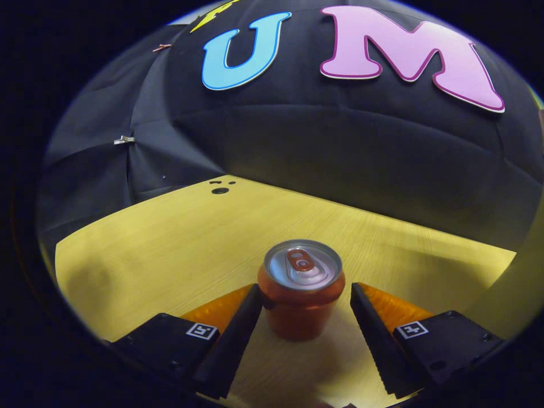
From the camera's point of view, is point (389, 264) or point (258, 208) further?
point (258, 208)

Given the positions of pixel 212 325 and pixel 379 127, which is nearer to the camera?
pixel 212 325

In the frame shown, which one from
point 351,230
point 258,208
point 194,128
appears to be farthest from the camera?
point 194,128

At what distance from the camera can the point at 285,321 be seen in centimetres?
11.3

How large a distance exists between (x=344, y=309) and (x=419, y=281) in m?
0.139

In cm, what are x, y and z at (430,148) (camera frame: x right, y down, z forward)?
(27.9, -12.3, 22.2)

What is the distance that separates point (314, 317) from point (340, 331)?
0.085 metres

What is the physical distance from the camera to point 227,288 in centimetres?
21.4

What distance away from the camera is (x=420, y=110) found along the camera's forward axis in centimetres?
19.5

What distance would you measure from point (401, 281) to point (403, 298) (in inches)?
1.52

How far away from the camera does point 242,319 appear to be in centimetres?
8.9

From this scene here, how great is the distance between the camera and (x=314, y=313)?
10.0 cm

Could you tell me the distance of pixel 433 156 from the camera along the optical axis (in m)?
0.227

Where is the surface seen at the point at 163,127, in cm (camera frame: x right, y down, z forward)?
(-46.6, -35.2, 58.7)

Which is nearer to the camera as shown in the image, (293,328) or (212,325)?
(212,325)

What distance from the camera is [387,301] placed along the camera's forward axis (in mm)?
86

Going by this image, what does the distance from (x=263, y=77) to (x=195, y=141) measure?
15.75 inches

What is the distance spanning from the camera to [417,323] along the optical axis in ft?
0.156

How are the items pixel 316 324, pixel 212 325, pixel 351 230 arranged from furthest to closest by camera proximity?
1. pixel 351 230
2. pixel 316 324
3. pixel 212 325

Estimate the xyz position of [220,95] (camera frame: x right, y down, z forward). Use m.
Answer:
(-0.165, -0.349, 0.422)

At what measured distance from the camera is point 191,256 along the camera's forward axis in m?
0.270

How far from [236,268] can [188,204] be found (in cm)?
29.6

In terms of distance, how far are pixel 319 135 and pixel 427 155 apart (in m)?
0.232
